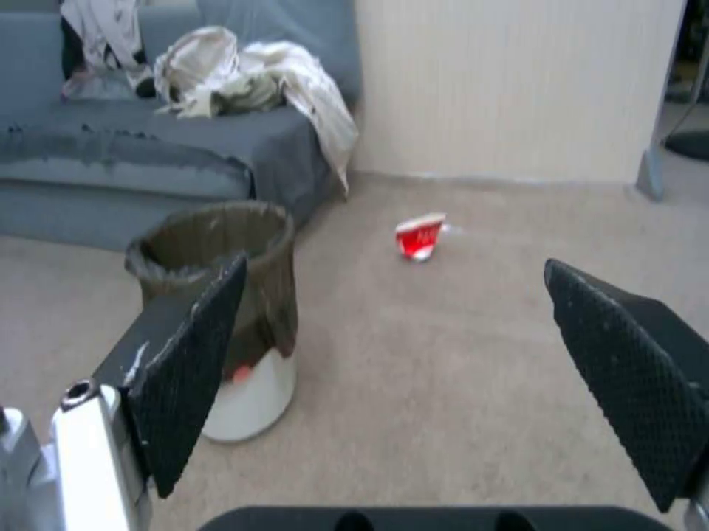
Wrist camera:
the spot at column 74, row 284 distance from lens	103.3 cm
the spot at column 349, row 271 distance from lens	100.2 cm
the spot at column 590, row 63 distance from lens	127.6 cm
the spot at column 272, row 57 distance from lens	128.2 cm
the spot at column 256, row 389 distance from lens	55.3 cm
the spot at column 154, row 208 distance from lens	105.3 cm
